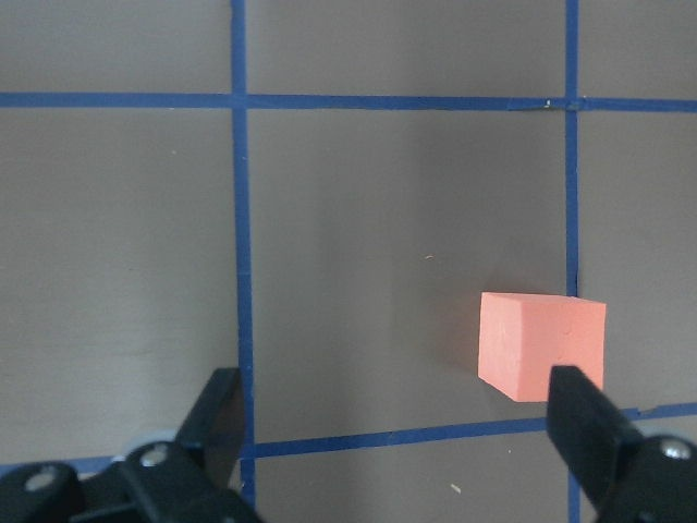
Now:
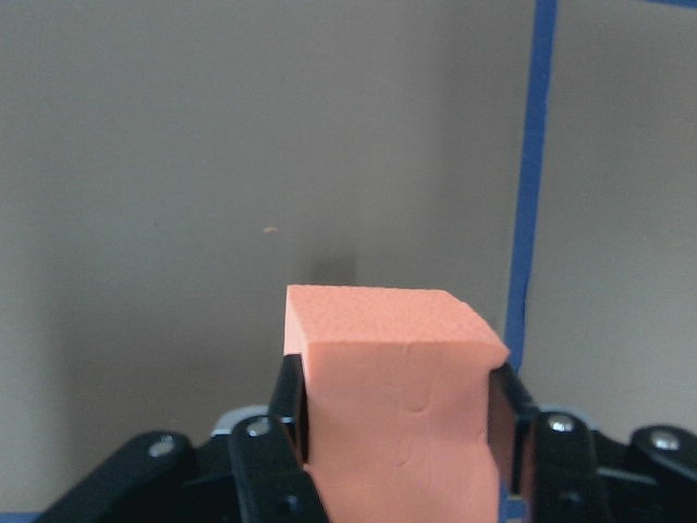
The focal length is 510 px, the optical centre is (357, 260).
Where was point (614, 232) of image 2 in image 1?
[624, 240]
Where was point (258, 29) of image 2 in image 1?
[412, 148]
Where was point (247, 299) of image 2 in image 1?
[417, 300]
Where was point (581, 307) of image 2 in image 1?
[610, 288]
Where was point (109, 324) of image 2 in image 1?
[342, 321]
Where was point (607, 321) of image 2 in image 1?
[627, 295]
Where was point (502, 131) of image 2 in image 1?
[551, 188]
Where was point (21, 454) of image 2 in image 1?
[296, 405]
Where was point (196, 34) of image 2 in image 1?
[379, 154]
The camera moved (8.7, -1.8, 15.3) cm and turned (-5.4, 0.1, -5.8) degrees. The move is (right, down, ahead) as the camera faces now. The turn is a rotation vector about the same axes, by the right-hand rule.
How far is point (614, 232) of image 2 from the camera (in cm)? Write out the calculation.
Same point in image 1: (624, 240)
Lens distortion: small
Without the rotation = (624, 240) rotated by (5.4, -0.1, 5.8) degrees = (627, 219)
Parallax in x = 627 − 614 = 13 px
Pixels from centre = 627 − 357 = 270 px
Depth = (focal length × move right − pixels from centre × move ahead) / parallax = (510 × 8.7 − 270 × 15.3) / 13 = (4437 − 4131) / 13 = 306 / 13 = 23.5 cm
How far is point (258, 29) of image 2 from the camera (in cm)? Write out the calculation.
Same point in image 1: (412, 148)
Lens distortion: small
Without the rotation = (412, 148) rotated by (5.4, -0.1, 5.8) degrees = (426, 103)
Parallax in x = 426 − 258 = 168 px
Pixels from centre = 426 − 357 = 69 px
Depth = (focal length × move right − pixels from centre × move ahead) / parallax = (510 × 8.7 − 69 × 15.3) / 168 = (4437 − 1055.7) / 168 = 3381.3 / 168 = 20.1 cm
